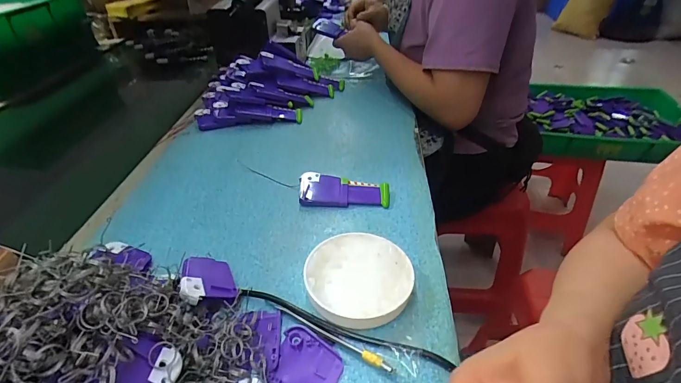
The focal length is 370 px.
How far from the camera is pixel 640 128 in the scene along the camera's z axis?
3.560ft

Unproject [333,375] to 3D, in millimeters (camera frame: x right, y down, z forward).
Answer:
(-6, 154, 308)

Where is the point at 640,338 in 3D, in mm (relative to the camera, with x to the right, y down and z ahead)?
(190, 93, 233)

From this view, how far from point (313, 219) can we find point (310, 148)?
0.187 metres

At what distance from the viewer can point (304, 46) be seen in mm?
952

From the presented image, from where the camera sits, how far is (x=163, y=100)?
3.402 ft

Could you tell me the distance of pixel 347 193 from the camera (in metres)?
0.488

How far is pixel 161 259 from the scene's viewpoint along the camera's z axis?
41.8cm

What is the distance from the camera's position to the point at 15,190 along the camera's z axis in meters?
1.140

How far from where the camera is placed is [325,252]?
0.393 m

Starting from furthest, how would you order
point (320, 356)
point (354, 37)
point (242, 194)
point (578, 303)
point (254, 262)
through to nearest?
point (354, 37) > point (242, 194) > point (254, 262) > point (320, 356) > point (578, 303)

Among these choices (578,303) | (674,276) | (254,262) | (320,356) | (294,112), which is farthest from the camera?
(294,112)

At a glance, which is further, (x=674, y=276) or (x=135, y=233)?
(x=135, y=233)

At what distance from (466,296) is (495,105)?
586 millimetres

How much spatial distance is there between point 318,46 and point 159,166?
21.43 inches

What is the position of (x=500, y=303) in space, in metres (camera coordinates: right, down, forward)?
(0.424, 0.295, 0.978)

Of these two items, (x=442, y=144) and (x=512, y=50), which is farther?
(x=442, y=144)

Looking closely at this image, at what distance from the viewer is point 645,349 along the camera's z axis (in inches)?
8.88

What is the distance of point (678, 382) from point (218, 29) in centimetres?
91.6

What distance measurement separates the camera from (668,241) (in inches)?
11.25

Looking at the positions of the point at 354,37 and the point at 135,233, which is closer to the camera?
the point at 135,233

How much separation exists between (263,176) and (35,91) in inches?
37.18

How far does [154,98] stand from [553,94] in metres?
1.231
